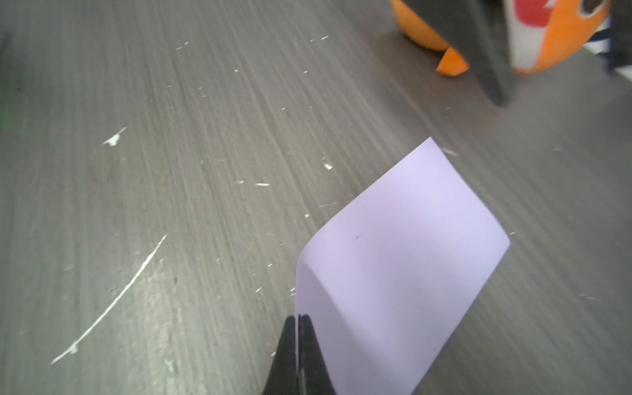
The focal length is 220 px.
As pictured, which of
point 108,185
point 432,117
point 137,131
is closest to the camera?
point 108,185

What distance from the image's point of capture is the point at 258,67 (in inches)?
9.24

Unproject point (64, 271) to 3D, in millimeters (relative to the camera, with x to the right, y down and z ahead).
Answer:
(-148, 42, 137)

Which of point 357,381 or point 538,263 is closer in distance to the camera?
point 357,381

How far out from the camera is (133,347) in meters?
0.12

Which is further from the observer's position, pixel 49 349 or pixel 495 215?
pixel 495 215

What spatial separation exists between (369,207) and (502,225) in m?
0.11

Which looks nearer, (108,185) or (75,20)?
(108,185)

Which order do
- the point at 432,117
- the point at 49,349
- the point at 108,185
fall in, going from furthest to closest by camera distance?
1. the point at 432,117
2. the point at 108,185
3. the point at 49,349

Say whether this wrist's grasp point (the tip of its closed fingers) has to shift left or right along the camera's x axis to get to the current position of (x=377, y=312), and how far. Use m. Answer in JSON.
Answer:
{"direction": "right", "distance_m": 0.050}

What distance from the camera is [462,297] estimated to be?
0.499ft

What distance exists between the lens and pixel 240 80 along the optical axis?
22.4 cm

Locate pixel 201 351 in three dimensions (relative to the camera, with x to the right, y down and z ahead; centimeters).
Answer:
(-5.8, 8.1, 12.6)

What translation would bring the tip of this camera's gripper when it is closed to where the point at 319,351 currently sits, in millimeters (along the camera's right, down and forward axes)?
(7, -5, -23)

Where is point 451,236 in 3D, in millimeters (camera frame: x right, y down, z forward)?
(115, 27, 170)

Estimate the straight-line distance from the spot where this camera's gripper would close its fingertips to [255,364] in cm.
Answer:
5.5

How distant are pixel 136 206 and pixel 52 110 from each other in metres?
0.12

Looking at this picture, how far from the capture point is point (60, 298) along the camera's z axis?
0.13 m

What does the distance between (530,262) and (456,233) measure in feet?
0.19

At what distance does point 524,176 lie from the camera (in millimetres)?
203

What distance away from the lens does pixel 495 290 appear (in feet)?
0.51

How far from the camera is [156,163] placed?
0.17m

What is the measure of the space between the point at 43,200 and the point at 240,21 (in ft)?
0.84

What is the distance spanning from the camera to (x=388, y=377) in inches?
5.10

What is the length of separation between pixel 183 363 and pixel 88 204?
0.12 m

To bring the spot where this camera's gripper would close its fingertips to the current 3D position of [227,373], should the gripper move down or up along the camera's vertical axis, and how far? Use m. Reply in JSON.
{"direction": "down", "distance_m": 0.040}

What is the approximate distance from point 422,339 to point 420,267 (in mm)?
43
